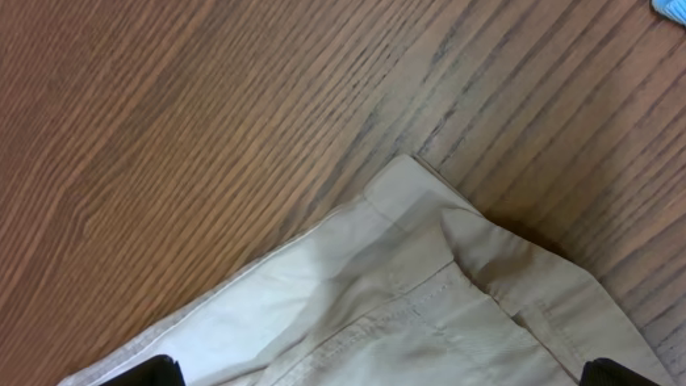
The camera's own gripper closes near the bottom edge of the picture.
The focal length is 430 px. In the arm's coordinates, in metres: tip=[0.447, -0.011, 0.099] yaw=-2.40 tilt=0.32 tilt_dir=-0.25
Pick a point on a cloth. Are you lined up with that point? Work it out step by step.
Cloth: at (393, 344)
Going straight down, the gripper lands at: (421, 263)
Gap right in the picture ≈ -0.014 m
Gap up in the picture ≈ -0.042 m
Picture right, in the arm's axes = (cos(yaw), sin(yaw)) = (cos(-2.40), sin(-2.40)) = (-0.737, -0.675)
Picture up, in the arm's axes = (-sin(yaw), cos(yaw)) = (0.675, -0.737)
Move = gap right * picture right + gap up * picture up = -0.014 * (-0.737, -0.675) + (-0.042) * (0.675, -0.737) = (-0.018, 0.040) m
Target = tip + move = (0.447, -0.011) + (-0.018, 0.040) = (0.429, 0.029) m
Length of the move = sqrt((-0.018)^2 + 0.040^2) = 0.044 m
Lined up (within 0.02 m)? 0.044 >= 0.02, so no
